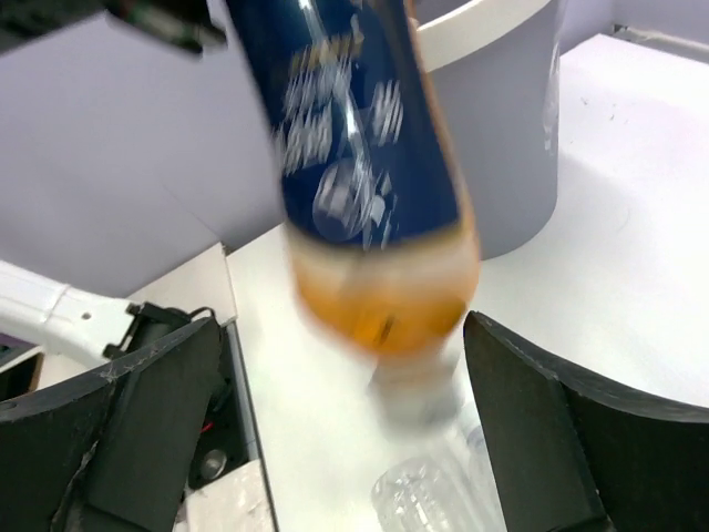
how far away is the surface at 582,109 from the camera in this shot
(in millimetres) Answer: Approximately 602 mm.
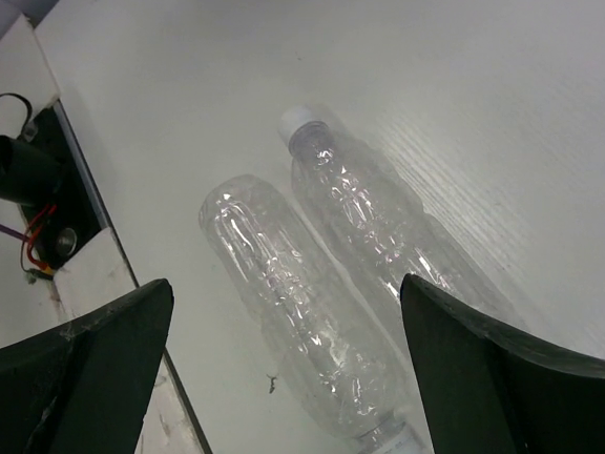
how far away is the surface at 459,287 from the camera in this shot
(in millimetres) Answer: Approximately 240 mm.
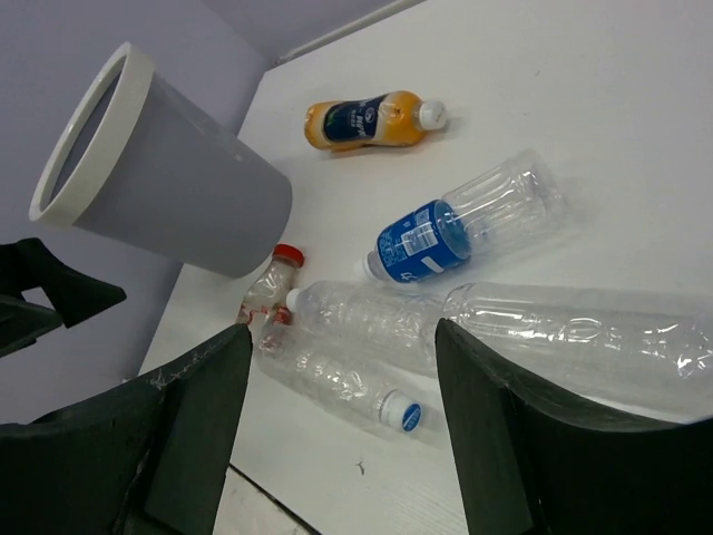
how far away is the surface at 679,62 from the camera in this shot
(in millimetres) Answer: Approximately 357 mm.
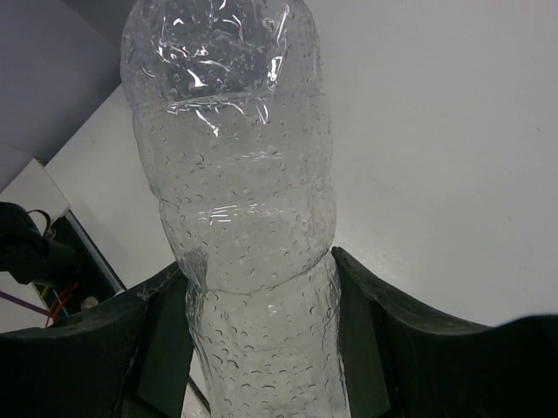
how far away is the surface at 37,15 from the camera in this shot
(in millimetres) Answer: Approximately 552 mm.
